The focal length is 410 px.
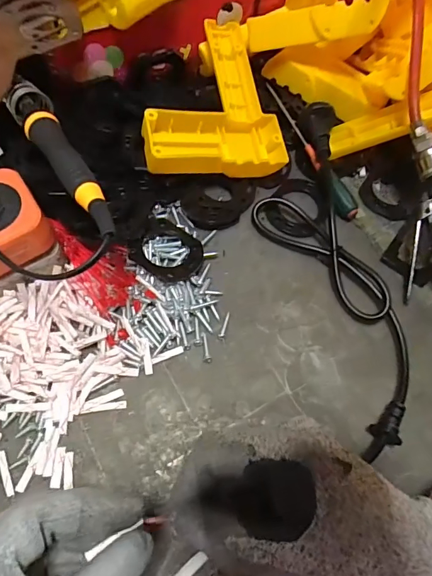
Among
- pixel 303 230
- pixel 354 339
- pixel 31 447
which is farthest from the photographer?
pixel 303 230

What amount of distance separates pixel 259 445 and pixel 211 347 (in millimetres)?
127

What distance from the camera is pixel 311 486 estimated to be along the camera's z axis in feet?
0.581

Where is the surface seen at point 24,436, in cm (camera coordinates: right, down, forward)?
(-12.8, 9.9, 27.6)

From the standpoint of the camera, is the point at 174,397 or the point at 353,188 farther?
the point at 353,188

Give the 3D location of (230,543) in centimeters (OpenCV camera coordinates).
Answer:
(0.6, 11.1, 17.9)

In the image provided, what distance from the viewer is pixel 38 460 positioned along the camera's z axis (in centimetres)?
26.9

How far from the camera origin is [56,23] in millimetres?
326

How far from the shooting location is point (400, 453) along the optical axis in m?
0.282

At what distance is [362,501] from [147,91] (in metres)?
0.355

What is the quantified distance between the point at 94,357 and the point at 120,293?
0.167ft

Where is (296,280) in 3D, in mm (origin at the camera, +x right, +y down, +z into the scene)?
(65, -6, 332)

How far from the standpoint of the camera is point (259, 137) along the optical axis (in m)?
0.366

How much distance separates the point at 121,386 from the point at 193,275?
10.0 cm

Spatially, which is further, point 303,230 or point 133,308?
point 303,230

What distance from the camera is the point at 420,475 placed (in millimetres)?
272

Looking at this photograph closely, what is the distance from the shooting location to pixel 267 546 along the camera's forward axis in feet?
0.584

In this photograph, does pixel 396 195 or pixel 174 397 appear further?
pixel 396 195

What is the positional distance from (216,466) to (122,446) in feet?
0.380

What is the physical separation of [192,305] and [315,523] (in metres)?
0.177

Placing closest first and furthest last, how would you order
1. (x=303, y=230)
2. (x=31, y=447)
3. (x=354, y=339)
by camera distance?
(x=31, y=447)
(x=354, y=339)
(x=303, y=230)

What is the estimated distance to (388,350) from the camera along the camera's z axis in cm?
30.9

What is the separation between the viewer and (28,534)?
0.553 feet
